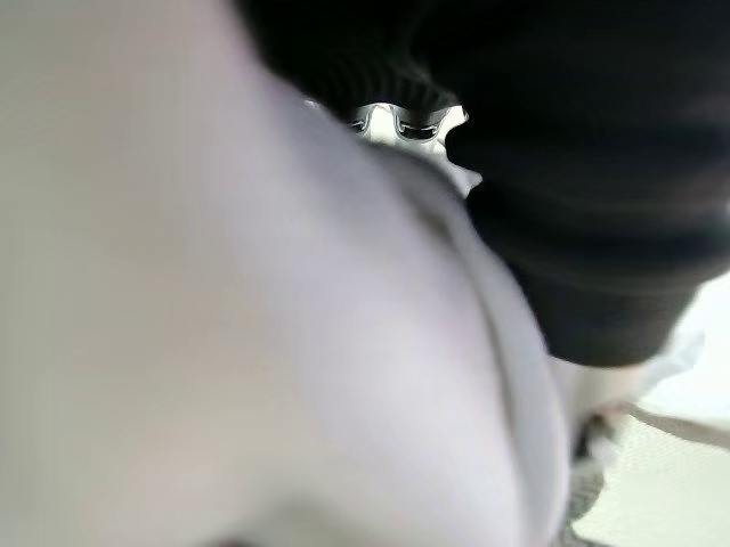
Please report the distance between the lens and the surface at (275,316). Approximately 5 centimeters
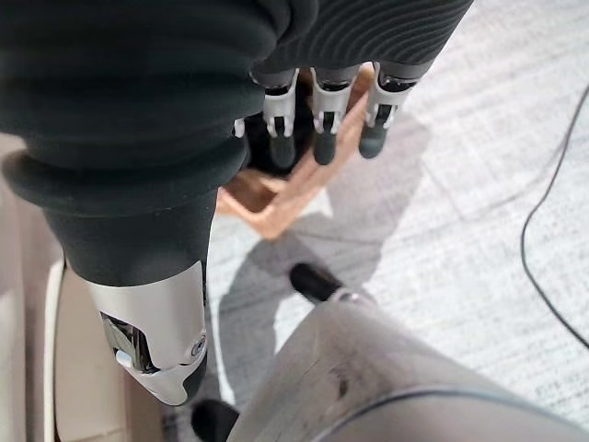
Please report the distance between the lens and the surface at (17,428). Approximately 31 centimeters
